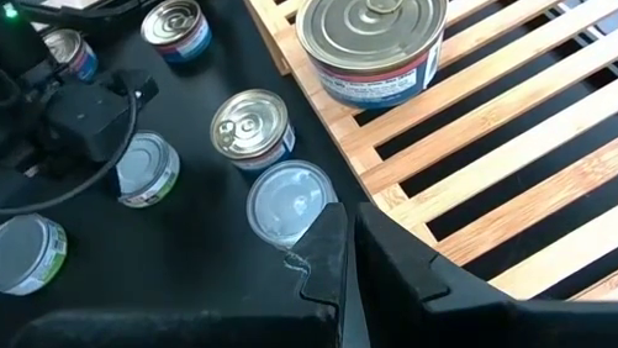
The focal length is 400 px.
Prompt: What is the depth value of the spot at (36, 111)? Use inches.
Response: It's roughly 12.4 in from the lens.

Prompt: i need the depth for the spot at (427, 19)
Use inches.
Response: 8.4 in.

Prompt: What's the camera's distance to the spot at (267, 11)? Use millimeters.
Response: 312 mm, roughly.

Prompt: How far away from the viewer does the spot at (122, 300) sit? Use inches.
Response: Estimated at 16.7 in.

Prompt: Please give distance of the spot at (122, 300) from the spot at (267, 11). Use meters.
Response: Close to 0.324 m.

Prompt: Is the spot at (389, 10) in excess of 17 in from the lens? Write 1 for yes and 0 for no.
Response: 0

